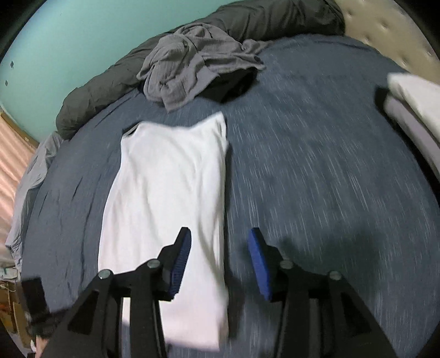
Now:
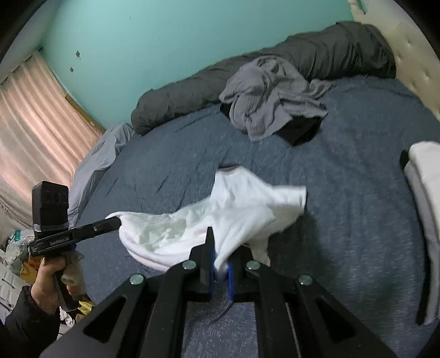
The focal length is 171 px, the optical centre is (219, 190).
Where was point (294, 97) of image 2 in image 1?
[222, 55]
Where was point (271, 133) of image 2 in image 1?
[193, 97]
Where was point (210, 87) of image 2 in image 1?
[130, 70]
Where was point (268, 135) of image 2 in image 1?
[189, 100]
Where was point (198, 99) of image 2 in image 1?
[118, 86]
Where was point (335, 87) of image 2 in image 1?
[273, 45]
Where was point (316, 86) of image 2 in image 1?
[250, 45]
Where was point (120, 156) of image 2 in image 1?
[51, 168]
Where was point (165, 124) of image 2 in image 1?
[88, 122]
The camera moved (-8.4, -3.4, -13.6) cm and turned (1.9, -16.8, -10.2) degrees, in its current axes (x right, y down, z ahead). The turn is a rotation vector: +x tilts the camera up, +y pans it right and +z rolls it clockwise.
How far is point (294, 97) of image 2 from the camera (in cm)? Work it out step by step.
In image 1: (222, 55)
Lens distortion: too large to triangulate
Depth by eye ≈ 52.7 cm
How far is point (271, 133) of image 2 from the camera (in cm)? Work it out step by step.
In image 1: (193, 97)
Lens distortion: too large to triangulate
Depth by eye ≈ 52.8 cm
